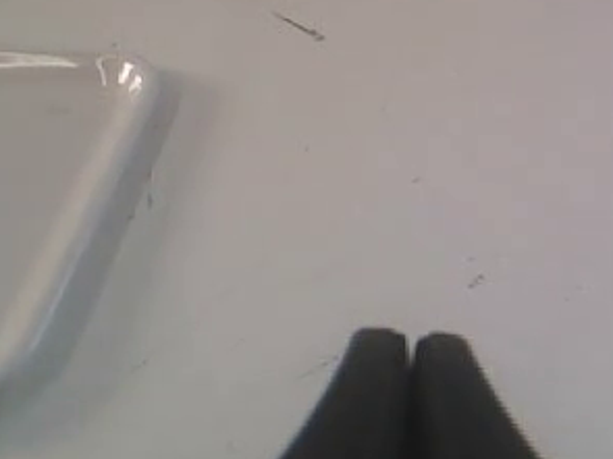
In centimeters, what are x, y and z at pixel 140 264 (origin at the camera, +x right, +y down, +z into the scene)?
(-5.7, 1.2, 36.8)

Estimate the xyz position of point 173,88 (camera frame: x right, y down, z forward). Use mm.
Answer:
(-58, -62, 450)

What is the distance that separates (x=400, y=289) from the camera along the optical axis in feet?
1.14

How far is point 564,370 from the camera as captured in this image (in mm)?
315

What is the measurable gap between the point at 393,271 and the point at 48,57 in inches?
8.18

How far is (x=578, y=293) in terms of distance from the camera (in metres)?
0.34

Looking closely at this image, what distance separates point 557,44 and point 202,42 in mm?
164

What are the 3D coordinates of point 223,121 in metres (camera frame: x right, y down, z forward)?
(-0.035, -0.045, 0.429)

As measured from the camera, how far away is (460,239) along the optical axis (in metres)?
0.36

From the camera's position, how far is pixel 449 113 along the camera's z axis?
41.9 cm

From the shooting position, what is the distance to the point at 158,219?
1.264 ft

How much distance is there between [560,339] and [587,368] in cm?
1.4

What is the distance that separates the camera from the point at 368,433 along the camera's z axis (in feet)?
0.30

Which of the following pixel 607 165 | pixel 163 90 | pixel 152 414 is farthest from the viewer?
pixel 163 90

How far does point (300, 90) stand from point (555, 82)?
4.36 inches

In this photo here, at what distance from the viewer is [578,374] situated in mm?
313

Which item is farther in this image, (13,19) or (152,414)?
(13,19)

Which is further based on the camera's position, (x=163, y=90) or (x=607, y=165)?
(x=163, y=90)

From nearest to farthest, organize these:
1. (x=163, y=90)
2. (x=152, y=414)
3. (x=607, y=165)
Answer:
(x=152, y=414) → (x=607, y=165) → (x=163, y=90)

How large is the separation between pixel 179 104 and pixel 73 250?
93 mm

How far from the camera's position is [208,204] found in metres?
0.39

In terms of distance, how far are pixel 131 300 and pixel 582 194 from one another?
0.543 feet
